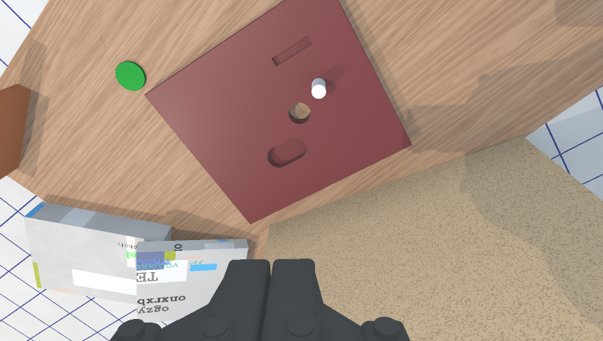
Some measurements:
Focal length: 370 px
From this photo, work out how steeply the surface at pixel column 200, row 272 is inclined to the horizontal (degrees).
19
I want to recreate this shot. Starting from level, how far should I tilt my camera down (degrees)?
61
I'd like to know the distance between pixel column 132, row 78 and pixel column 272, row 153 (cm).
10
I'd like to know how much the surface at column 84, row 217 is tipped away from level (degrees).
90
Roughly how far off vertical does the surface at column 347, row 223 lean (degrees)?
0
